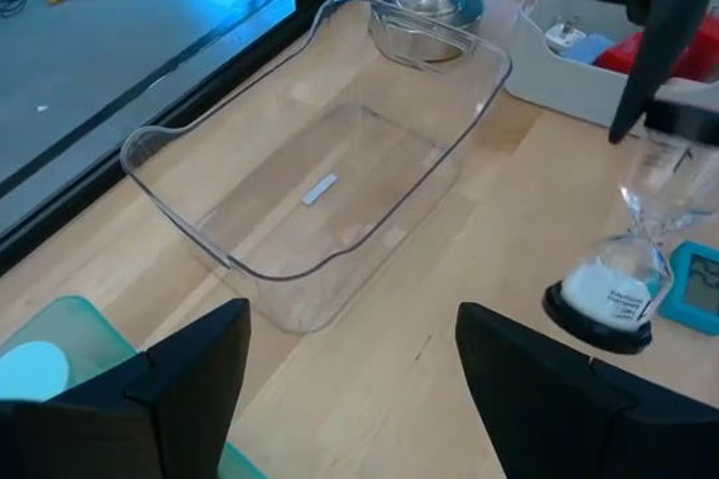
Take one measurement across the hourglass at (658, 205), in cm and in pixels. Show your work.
Real size ≈ 10.6 cm
Endpoints: (585, 341), (710, 111)
Apparent size = sqrt((710 - 585)^2 + (341 - 111)^2) = 262 px
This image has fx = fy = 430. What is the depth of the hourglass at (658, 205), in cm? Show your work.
Depth = focal length * real size / apparent size = 430 * 10.6 / 262 = 17.4 cm
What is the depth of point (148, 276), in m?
0.35
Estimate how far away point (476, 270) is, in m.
0.34
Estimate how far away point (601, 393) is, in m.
0.06
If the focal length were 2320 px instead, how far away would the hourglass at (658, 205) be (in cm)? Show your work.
Depth = focal length * real size / apparent size = 2320 * 10.6 / 262 = 93.9 cm
